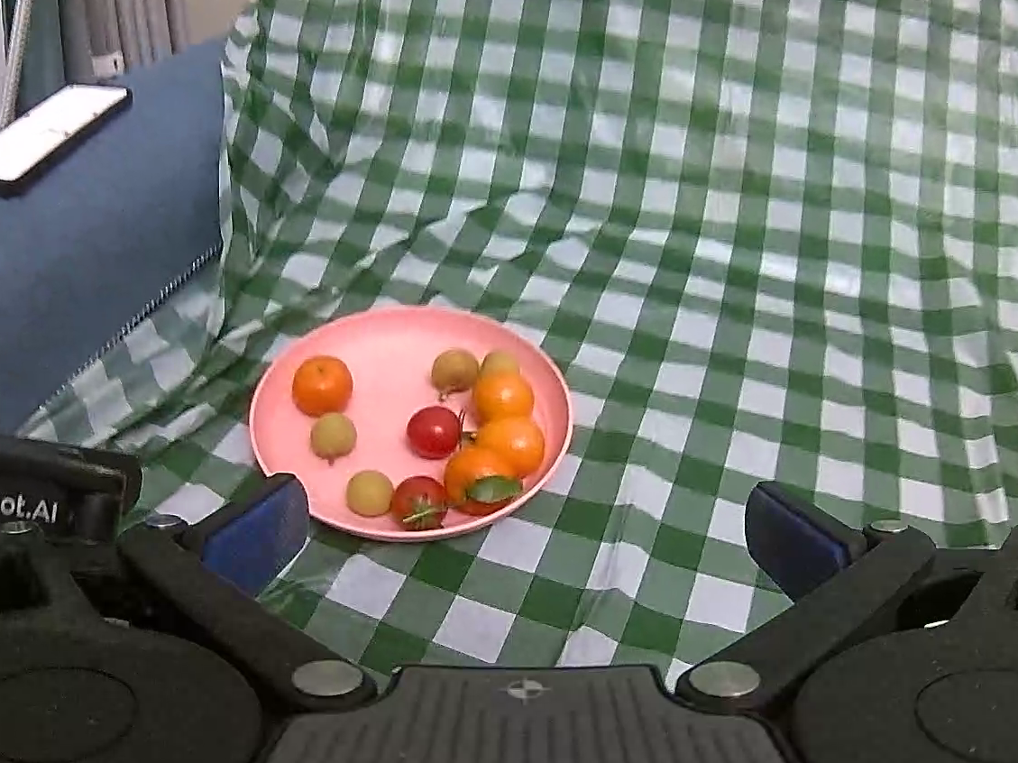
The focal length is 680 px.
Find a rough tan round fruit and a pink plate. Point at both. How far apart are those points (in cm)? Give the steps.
Rough tan round fruit: pixel (456, 369), depth ≈ 44.0 cm
Pink plate: pixel (387, 344), depth ≈ 46.5 cm
Gap in the image plane ≈ 5.4 cm
Depth gap = 46.5 − 44.0 = 2.5 cm
Distance = √(gap in the image plane² + depth gap²) = √(5.4² + 2.5²) = 6.0 cm
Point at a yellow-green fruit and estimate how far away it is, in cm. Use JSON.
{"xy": [366, 495], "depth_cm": 35.3}
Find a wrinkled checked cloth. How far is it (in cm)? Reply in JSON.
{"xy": [852, 161], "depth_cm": 59.3}
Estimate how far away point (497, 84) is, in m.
0.656
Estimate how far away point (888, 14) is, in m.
0.570
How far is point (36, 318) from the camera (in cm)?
33.8
